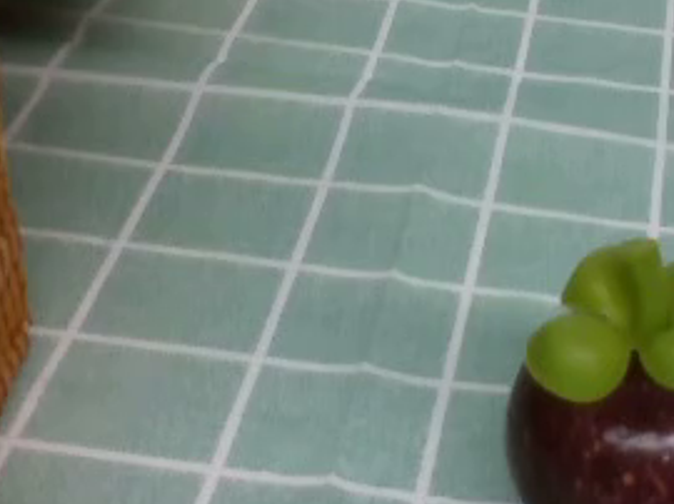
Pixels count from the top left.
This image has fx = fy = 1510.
(1) What's the z-distance of the fruit at (665,422) from the camera (millimetres)? Digits only.
Solution: 287
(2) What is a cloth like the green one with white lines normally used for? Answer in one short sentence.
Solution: It is normally used to cover and protect a table.
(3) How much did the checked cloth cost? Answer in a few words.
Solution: Can't tell from the photo.
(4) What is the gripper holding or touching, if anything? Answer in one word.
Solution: Nothing
